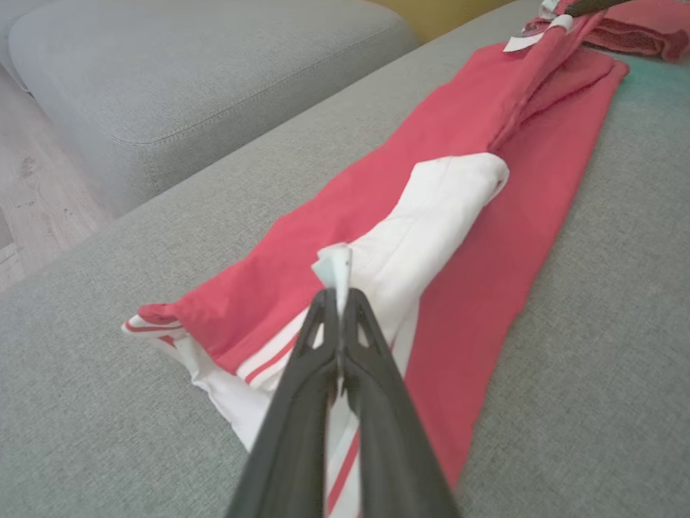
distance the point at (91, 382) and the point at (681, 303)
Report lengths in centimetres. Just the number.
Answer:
32.4
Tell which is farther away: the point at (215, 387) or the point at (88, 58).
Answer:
point at (88, 58)
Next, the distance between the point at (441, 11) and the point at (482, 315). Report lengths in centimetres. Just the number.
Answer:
69.7
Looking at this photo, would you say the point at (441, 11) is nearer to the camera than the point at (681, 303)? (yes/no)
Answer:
No
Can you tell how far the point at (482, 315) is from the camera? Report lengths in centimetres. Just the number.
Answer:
18.8
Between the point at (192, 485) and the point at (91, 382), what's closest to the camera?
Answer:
point at (192, 485)
